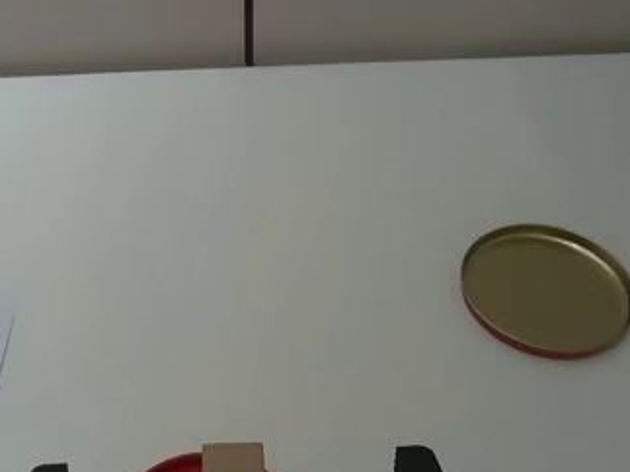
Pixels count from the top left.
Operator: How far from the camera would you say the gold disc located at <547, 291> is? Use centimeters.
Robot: Looks like 39.6 cm.
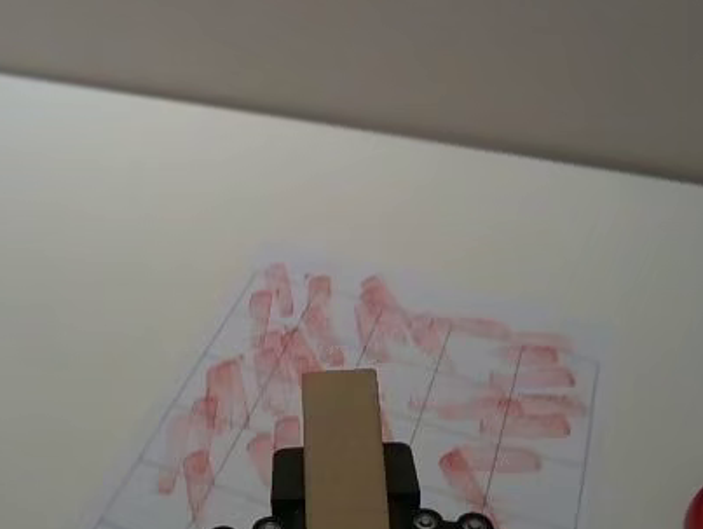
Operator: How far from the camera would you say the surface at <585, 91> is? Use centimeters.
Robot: Looks like 45.1 cm.
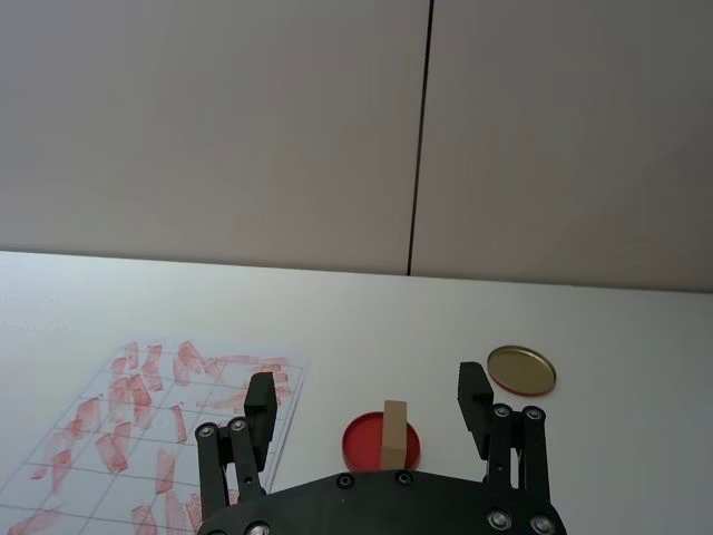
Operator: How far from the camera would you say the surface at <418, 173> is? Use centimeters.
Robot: Looks like 52.9 cm.
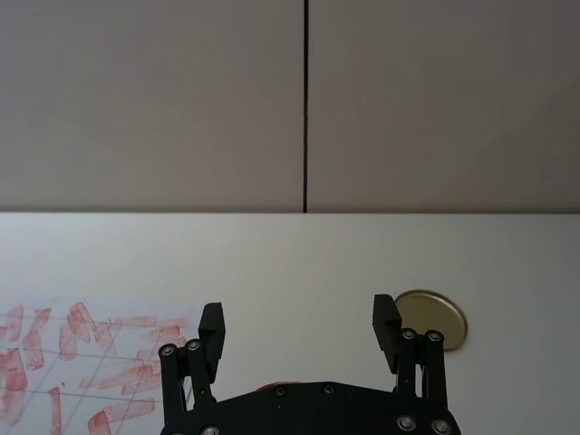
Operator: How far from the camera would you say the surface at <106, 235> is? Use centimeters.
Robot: Looks like 43.9 cm.
